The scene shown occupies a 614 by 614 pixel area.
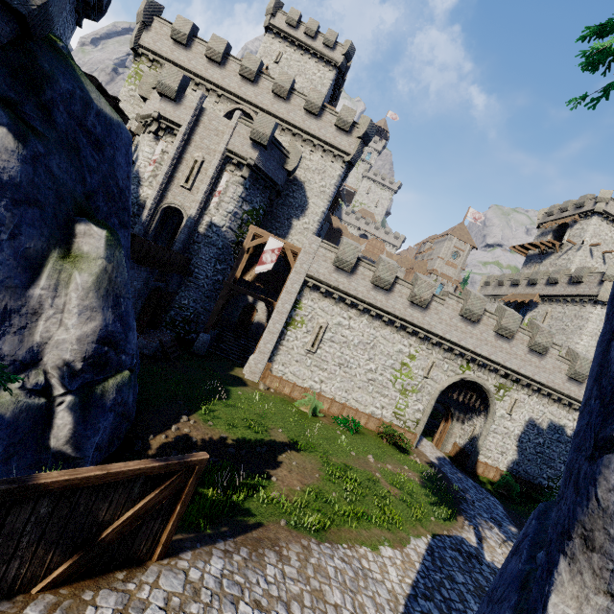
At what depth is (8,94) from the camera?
720 cm

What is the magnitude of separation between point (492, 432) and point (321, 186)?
24.5m

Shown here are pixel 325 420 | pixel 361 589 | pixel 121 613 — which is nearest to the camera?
pixel 121 613

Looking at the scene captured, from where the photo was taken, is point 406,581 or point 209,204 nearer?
point 406,581

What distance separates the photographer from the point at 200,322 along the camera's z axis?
24.1 meters

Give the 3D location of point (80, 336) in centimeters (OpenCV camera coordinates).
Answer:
(-577, 74, 780)

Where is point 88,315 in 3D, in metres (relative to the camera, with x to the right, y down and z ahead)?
(-5.73, 0.21, 8.05)

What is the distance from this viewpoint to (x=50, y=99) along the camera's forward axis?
827 centimetres

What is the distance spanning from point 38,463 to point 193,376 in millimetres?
9786

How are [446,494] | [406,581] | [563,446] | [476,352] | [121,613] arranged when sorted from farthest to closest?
[563,446], [476,352], [446,494], [406,581], [121,613]

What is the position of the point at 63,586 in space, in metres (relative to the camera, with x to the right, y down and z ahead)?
(-3.27, 3.76, 4.13)

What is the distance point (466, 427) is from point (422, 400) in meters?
6.10

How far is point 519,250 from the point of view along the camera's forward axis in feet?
181

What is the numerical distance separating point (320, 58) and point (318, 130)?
66.0 ft

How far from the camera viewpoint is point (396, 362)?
22.6m

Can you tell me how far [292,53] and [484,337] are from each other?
133 feet

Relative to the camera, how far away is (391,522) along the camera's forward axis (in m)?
11.9

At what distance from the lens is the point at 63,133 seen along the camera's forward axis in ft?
28.2

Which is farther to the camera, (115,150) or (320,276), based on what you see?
(320,276)

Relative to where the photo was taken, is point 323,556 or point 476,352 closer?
point 323,556

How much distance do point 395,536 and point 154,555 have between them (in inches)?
363

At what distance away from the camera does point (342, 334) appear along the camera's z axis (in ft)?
72.4

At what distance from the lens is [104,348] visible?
27.5 feet
